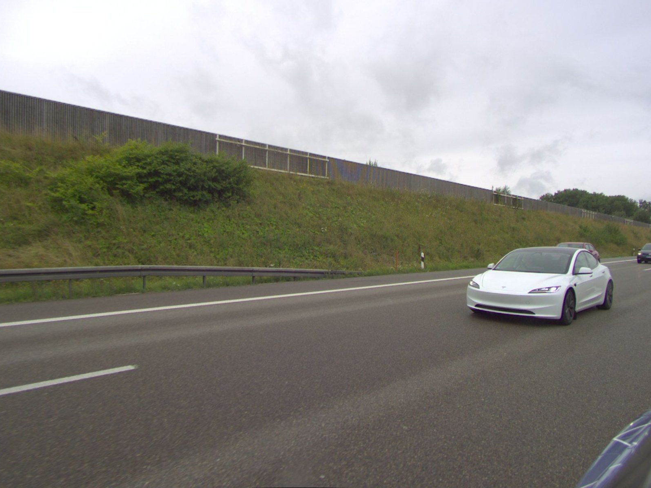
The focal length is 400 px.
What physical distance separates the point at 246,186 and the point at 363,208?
38.2 feet

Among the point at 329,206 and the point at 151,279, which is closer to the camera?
the point at 151,279

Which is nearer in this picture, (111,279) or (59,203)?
(111,279)

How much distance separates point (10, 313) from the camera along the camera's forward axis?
7796 mm

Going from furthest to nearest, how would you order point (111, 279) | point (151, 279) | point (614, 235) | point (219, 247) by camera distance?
point (614, 235), point (219, 247), point (151, 279), point (111, 279)

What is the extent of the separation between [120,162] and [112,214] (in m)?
3.64

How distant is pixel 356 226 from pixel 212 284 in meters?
14.6

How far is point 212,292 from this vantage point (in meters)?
11.5

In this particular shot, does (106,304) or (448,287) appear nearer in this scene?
(106,304)

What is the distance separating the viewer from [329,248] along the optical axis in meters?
23.1

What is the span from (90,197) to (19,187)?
2545 mm

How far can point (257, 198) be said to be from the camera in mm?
24096

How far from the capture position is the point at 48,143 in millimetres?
18902

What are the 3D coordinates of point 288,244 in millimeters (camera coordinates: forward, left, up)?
(21120, 1945, -35)

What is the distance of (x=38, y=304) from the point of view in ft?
29.4

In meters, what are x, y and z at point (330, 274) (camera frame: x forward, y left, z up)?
(17.09, -0.21, -1.25)

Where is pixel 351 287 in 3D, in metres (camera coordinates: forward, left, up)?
(13.24, -0.84, -1.35)

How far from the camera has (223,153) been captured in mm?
23007

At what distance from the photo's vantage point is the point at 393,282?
1491 cm

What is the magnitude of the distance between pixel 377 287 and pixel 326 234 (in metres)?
11.5

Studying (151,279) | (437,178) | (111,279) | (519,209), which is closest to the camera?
(111,279)

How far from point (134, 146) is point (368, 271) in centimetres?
1292

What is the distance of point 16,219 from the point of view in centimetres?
1393
